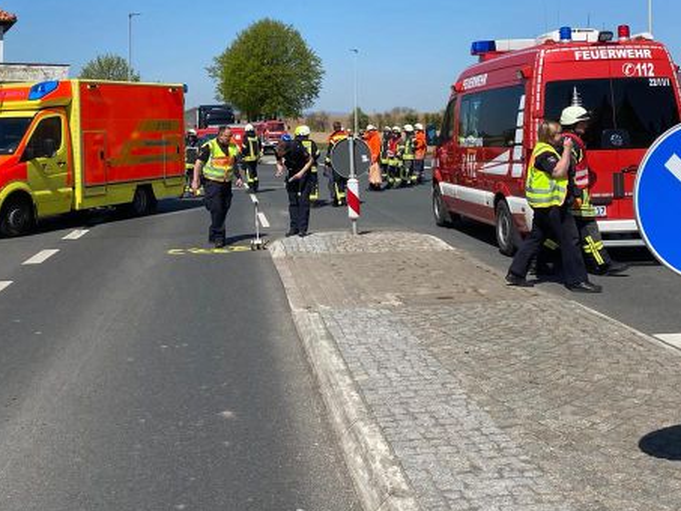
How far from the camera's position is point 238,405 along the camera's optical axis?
6066mm

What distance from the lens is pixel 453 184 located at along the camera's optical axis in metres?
16.0

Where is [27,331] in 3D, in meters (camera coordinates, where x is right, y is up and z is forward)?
(-2.69, -0.66, 8.37)

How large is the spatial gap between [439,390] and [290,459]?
1268 mm

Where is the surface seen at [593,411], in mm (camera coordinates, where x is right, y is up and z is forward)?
(1353, -837, 5512)

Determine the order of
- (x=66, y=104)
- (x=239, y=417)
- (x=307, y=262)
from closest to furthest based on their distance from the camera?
(x=239, y=417) → (x=307, y=262) → (x=66, y=104)

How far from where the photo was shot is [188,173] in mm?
29526

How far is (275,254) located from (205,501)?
9.05 metres

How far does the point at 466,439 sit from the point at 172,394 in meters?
2.13

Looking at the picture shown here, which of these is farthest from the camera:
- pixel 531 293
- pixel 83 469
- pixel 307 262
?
pixel 307 262

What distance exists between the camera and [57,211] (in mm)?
17681

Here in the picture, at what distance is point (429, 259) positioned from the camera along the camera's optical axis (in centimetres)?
1240

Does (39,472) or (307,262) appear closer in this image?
(39,472)

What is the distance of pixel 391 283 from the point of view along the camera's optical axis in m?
10.5

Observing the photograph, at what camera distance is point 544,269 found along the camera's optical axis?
12.0 meters

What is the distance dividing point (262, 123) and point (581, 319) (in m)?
56.9

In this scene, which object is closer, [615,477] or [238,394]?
[615,477]

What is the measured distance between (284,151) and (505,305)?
23.5 feet

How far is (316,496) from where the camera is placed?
4536 mm

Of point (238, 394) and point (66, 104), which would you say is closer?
point (238, 394)

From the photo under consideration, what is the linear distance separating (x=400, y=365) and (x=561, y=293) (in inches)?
161

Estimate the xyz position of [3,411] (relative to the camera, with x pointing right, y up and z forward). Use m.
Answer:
(-2.03, -0.94, 5.86)

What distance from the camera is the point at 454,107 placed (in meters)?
16.1
